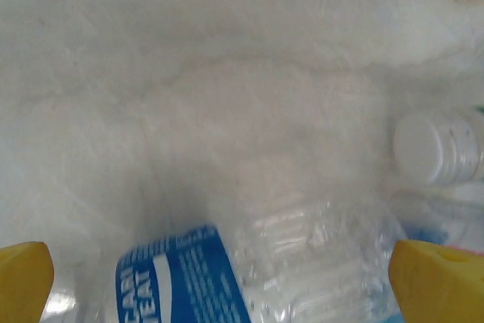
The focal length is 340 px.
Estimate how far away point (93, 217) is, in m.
0.178
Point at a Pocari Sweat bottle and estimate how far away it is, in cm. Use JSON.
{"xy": [300, 273], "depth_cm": 19.1}
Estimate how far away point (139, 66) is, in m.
0.182
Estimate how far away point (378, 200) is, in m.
0.198
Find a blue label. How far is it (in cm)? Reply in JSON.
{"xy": [176, 287], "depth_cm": 12.7}
